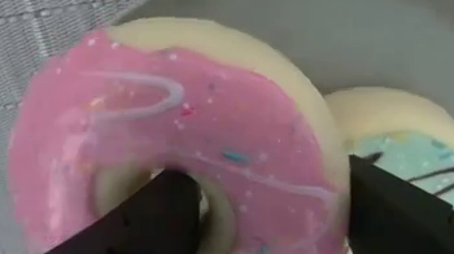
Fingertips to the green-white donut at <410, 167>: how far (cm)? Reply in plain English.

The green-white donut at <410, 167> is located 5 centimeters from the end effector's fingertips.

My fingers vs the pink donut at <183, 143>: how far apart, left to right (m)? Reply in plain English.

The lateral move that lines the hand up with the pink donut at <183, 143> is 0.02 meters to the left.

